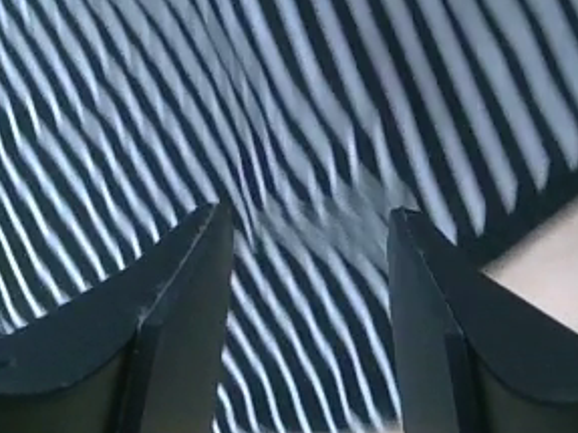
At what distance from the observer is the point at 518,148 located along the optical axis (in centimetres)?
21.9

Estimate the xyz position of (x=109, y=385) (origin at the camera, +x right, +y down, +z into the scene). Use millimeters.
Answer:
(-15, 14, 69)

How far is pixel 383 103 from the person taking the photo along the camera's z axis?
0.754ft

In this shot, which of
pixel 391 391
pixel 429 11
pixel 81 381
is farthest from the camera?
pixel 391 391

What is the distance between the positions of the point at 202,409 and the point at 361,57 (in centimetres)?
13.6

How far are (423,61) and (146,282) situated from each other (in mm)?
143

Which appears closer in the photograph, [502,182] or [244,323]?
[502,182]

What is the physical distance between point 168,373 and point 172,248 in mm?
28

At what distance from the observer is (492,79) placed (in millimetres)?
215

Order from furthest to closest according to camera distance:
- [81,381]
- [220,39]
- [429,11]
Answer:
[220,39] > [429,11] > [81,381]

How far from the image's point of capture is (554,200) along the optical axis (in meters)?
0.221

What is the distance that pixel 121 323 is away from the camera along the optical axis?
3.45 inches

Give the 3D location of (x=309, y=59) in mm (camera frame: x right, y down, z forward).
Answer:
(6, -47, 234)

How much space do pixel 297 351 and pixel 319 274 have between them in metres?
0.031

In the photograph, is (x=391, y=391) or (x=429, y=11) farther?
(x=391, y=391)

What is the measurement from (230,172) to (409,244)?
0.145m

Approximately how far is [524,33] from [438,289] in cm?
13.2

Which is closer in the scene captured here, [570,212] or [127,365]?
[127,365]

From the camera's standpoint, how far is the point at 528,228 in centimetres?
22.7

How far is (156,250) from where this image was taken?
0.114m

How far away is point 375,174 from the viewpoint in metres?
0.239

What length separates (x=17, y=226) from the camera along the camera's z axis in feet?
0.991

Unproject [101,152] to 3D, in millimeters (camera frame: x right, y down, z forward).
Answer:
(-65, -23, 275)
